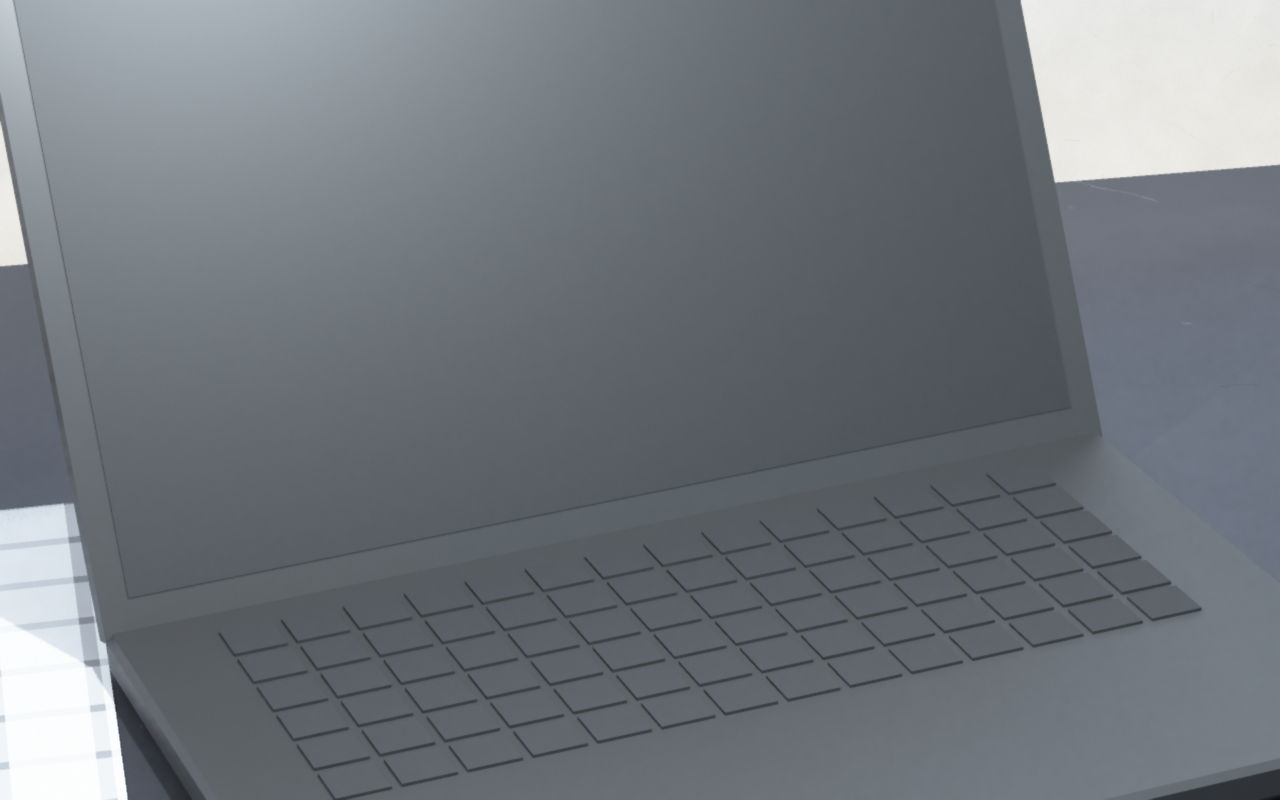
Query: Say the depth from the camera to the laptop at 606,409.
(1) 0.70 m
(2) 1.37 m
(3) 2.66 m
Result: (2) 1.37 m
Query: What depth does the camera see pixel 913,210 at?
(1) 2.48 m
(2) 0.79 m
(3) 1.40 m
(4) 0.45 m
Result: (3) 1.40 m
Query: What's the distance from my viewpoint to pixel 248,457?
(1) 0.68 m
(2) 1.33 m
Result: (2) 1.33 m
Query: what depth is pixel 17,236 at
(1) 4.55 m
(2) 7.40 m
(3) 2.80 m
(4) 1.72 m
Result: (4) 1.72 m
